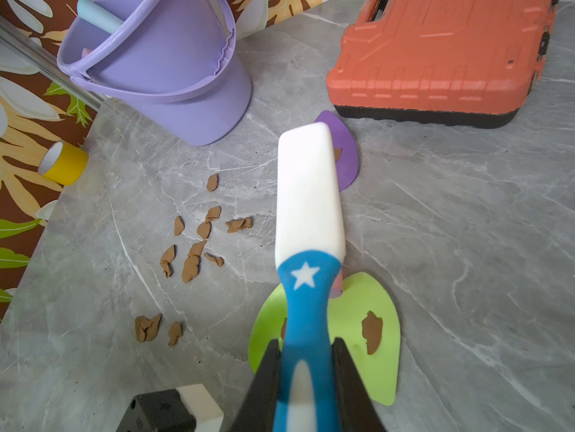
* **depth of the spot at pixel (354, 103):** 0.274 m.
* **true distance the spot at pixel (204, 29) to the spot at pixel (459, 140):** 0.324 m.
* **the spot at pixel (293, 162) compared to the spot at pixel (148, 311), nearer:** The spot at pixel (293, 162).
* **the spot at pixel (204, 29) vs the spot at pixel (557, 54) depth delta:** 0.085 m.
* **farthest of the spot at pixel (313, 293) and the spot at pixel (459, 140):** The spot at pixel (459, 140).
